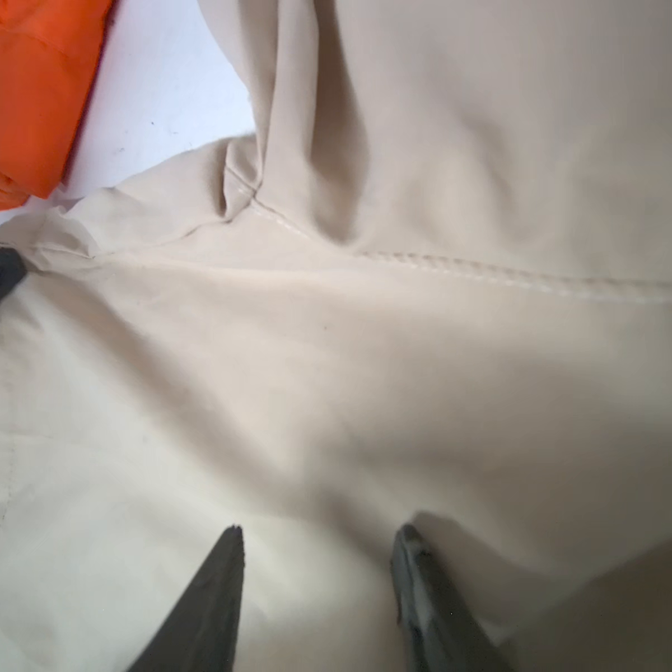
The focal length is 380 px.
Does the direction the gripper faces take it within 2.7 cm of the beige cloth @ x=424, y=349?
no
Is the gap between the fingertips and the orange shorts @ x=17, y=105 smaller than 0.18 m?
no
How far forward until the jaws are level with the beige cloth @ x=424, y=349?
~16 mm
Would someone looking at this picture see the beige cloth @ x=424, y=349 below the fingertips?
no
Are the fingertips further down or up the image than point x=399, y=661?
up
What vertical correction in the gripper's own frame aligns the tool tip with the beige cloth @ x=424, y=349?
up: 44 mm
